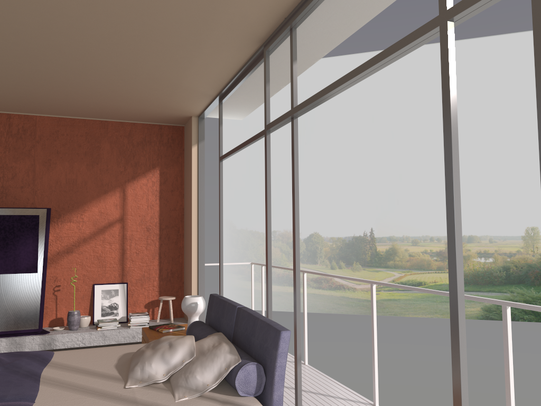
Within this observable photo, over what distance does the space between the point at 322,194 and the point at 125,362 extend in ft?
66.4

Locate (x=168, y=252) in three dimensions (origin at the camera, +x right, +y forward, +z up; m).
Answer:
(-1.50, 6.93, -0.73)

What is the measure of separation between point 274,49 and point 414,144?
62.9 feet

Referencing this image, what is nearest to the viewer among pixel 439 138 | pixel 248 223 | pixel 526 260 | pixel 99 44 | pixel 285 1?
pixel 285 1

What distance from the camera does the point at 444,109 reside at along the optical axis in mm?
2009

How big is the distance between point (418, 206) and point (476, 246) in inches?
119

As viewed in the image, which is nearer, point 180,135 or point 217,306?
point 217,306

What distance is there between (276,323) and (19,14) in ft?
9.80

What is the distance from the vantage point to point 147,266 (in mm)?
6808

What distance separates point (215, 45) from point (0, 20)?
170 centimetres

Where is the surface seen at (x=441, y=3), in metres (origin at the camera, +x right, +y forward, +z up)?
(0.74, 2.04, 0.86)

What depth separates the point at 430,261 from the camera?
2141cm

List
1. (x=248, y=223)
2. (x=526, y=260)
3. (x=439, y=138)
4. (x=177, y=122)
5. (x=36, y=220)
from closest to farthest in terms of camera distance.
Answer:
(x=36, y=220) → (x=177, y=122) → (x=526, y=260) → (x=439, y=138) → (x=248, y=223)

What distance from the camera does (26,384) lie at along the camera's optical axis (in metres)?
2.83

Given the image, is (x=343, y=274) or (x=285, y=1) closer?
(x=285, y=1)

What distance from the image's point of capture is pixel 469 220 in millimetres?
21001

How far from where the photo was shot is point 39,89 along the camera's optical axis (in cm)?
533

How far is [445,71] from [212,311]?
2.75 m

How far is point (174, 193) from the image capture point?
7015 mm

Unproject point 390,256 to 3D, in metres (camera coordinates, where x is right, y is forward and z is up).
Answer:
(5.62, 22.00, -2.49)

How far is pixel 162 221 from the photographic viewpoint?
6926 millimetres

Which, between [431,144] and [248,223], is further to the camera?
[248,223]

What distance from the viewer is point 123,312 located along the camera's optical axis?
21.5ft
